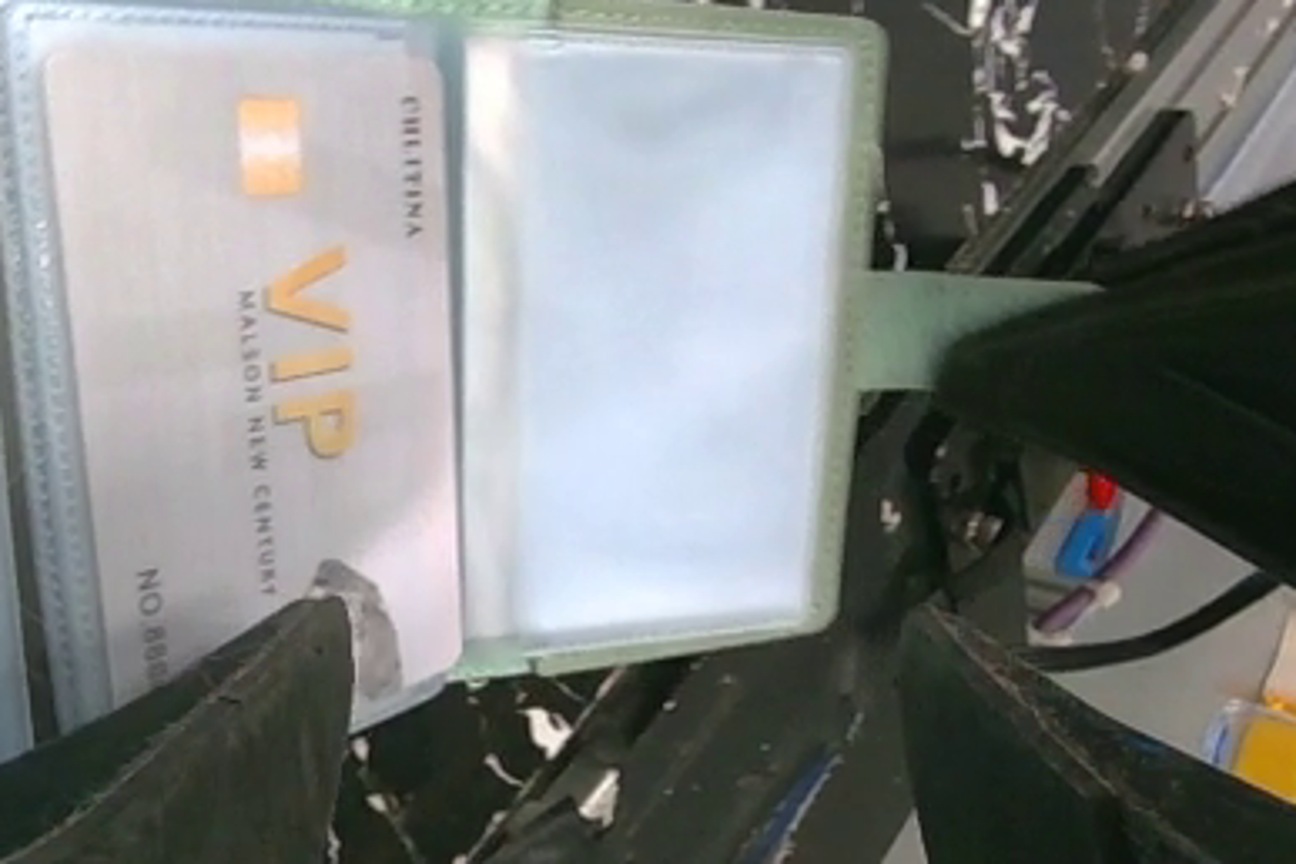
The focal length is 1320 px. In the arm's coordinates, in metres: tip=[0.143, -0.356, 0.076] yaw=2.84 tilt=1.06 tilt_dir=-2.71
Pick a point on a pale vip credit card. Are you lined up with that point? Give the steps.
Pale vip credit card: pixel (249, 175)
Spot straight below the gripper: (358, 565)
Error right in the image ≈ -0.014 m
Error up in the image ≈ 0.051 m
Image right, in the arm's axes = (cos(yaw), sin(yaw)) = (cos(2.84), sin(2.84)) = (-0.955, 0.297)
Image up, in the arm's axes = (-sin(yaw), cos(yaw)) = (-0.297, -0.955)
Move = error right · image right + error up · image up = -0.014 · (-0.955, 0.297) + 0.051 · (-0.297, -0.955) = (-0.002, -0.053) m
Target = tip + move = (0.143, -0.356) + (-0.002, -0.053) = (0.141, -0.409) m
Distance to move = √((-0.002)² + (-0.053)²) = 0.053 m
Lined up (within 0.02 m)? 0.053 ≥ 0.02, so no
